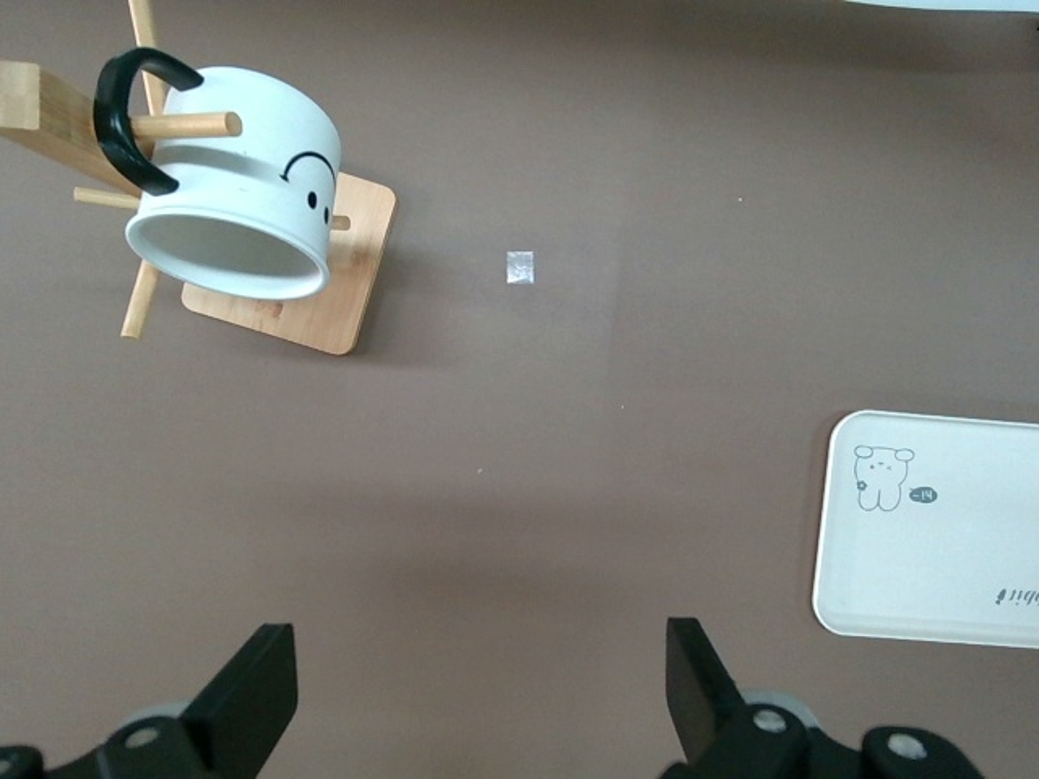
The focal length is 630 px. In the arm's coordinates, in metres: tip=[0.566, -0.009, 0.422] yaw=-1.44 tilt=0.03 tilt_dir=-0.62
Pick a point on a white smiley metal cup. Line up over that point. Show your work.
White smiley metal cup: at (232, 219)
Spot straight below the gripper: (505, 433)
Gap right in the picture ~ -0.117 m
Gap up in the picture ~ 0.136 m
Picture right, in the arm's axes = (cos(yaw), sin(yaw)) = (cos(-1.44), sin(-1.44)) = (0.130, -0.991)
Picture up, in the arm's axes = (-sin(yaw), cos(yaw)) = (0.991, 0.130)
Move = gap right * picture right + gap up * picture up = -0.117 * (0.130, -0.991) + 0.136 * (0.991, 0.130) = (0.120, 0.134) m
Target = tip + move = (0.566, -0.009) + (0.120, 0.134) = (0.686, 0.125) m
Distance to move = sqrt(0.120**2 + 0.134**2) = 0.180 m
Lined up before the move (within 0.02 m)? 0.180 >= 0.02, so no
